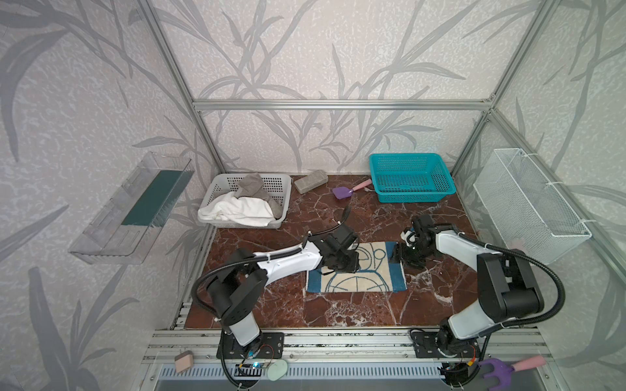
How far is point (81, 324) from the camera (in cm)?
55.7
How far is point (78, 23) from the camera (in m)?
0.551
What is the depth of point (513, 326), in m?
0.509
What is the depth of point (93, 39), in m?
0.585
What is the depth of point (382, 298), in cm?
85.7
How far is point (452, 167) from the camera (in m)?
1.258
